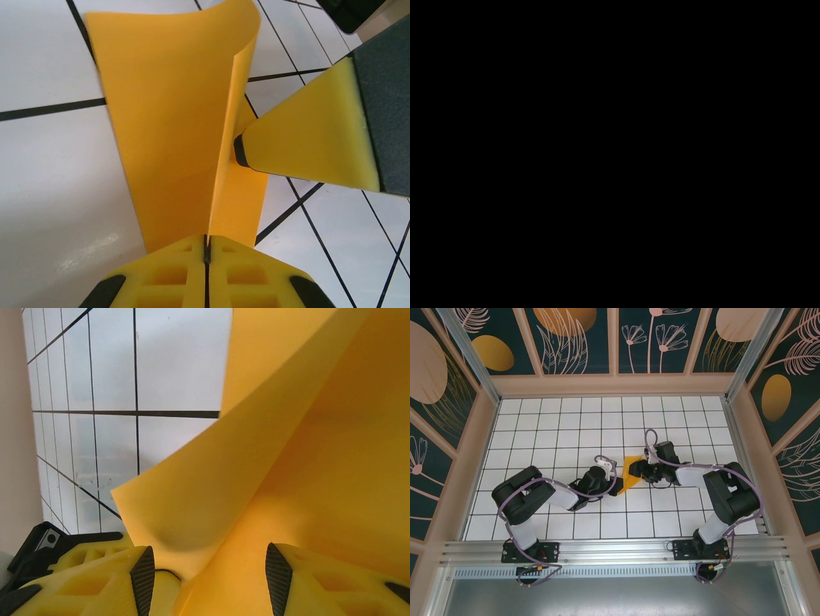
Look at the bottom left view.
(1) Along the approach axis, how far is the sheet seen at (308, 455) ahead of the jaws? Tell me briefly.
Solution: 21 mm along the approach axis.
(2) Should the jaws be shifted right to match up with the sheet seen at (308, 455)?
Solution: yes
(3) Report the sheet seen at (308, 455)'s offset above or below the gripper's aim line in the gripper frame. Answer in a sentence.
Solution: Move 32 mm up.
